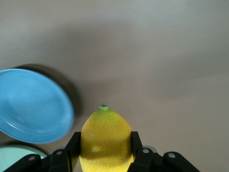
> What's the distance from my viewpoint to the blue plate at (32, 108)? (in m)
0.327
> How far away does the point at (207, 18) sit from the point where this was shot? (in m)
0.249
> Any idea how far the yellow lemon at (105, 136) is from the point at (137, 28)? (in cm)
20.7
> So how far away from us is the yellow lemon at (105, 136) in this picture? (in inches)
5.3
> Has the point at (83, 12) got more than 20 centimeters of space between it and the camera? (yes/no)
yes
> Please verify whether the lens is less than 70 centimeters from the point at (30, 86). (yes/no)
yes
